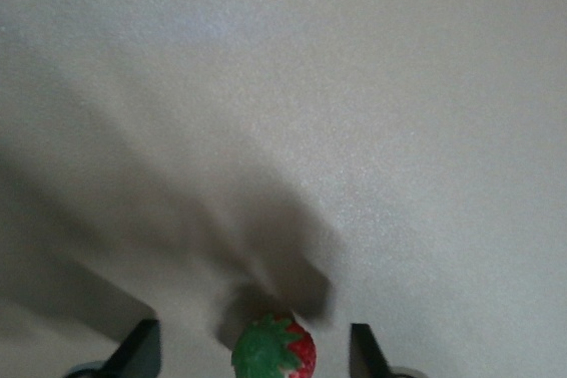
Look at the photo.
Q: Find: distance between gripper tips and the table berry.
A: 3.5 centimetres
